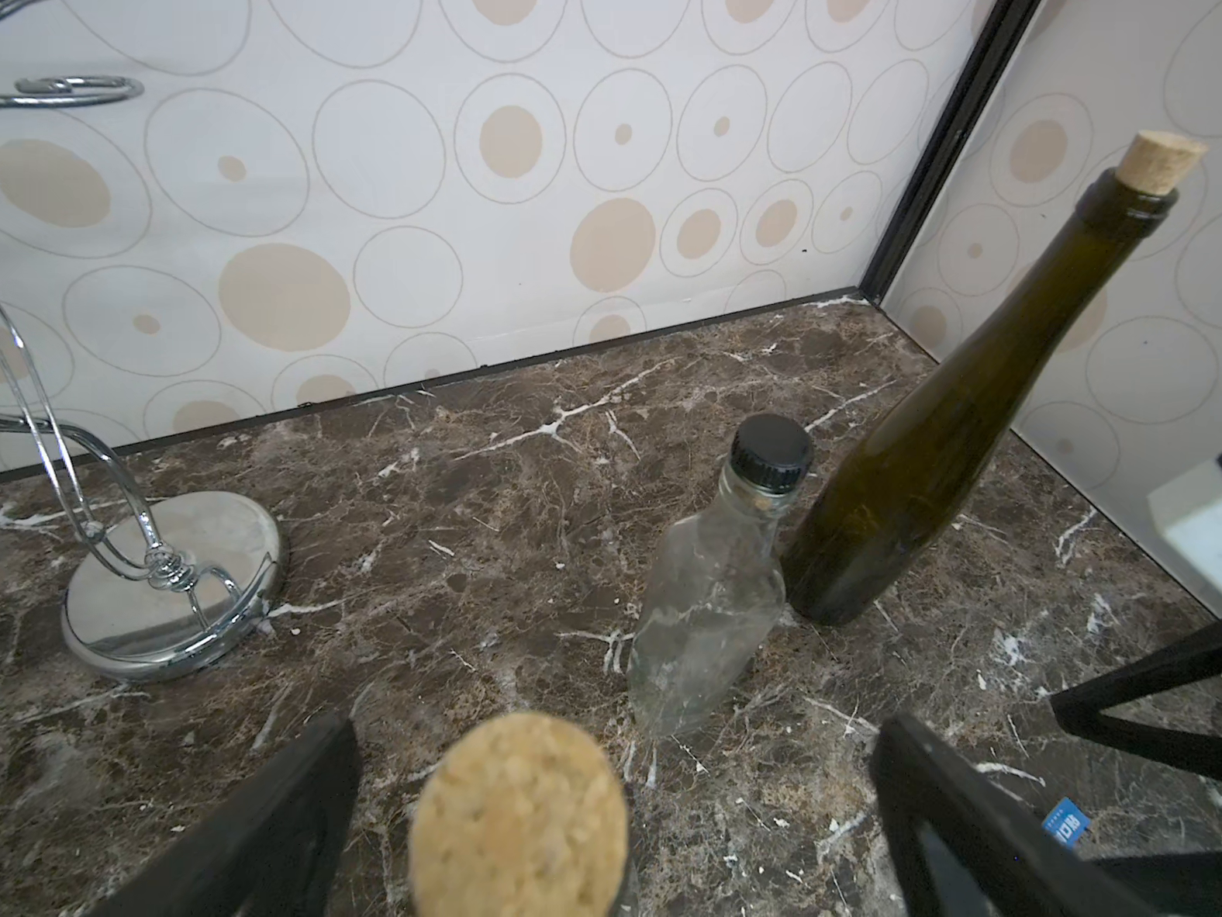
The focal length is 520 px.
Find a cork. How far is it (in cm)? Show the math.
Location: (519, 818)
Edges: (413, 813), (628, 813)
Size in pixels = 628 - 413 = 215 px
Real size ≈ 2.2 cm
Depth = focal length * real size / size in pixels = 520 * 2.2 / 215 = 5.3 cm
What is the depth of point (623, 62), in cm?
46.4
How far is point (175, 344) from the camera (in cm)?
47.5
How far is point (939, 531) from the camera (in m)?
0.331
